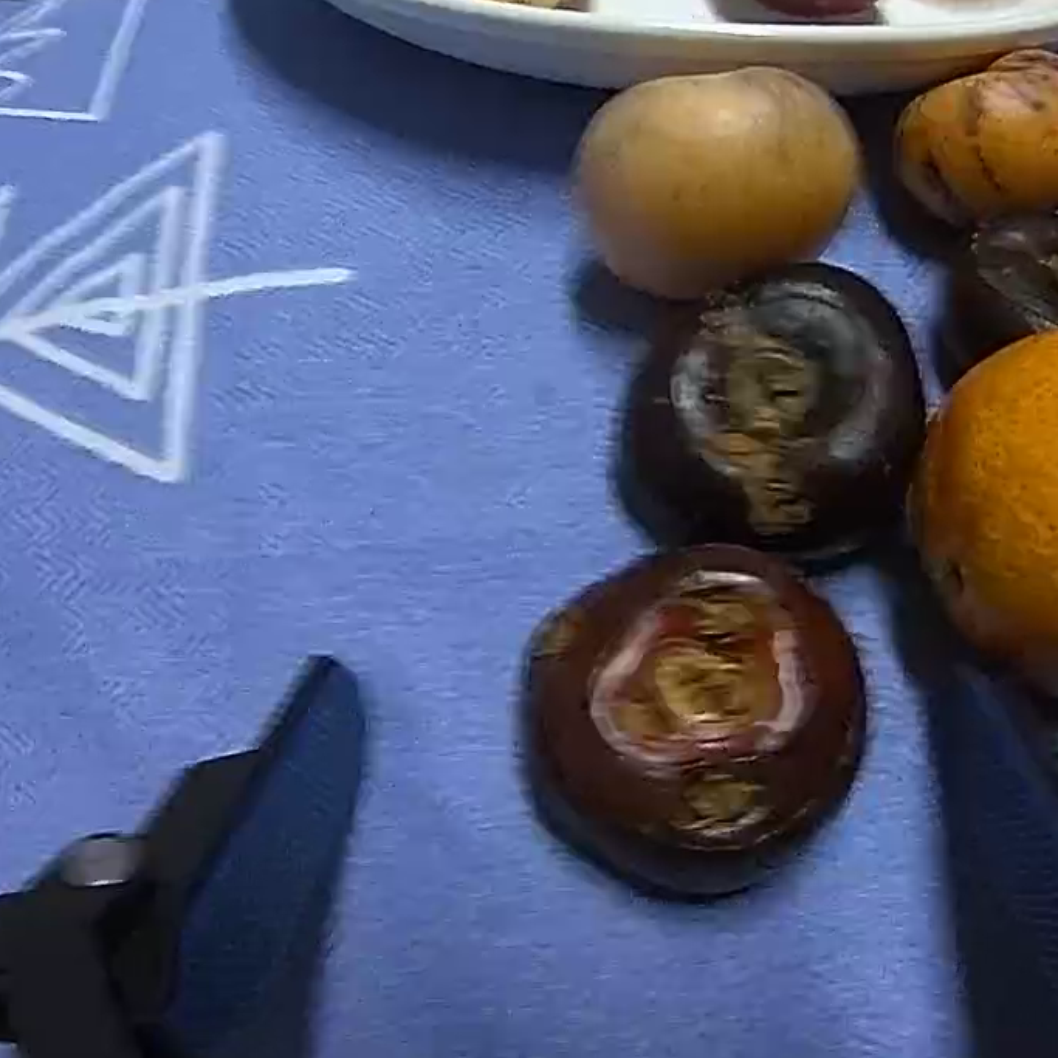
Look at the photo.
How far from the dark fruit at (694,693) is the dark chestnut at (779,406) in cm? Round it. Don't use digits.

Four centimetres.

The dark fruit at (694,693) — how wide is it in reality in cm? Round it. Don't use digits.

Four centimetres.

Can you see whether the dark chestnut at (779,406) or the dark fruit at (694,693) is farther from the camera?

The dark chestnut.

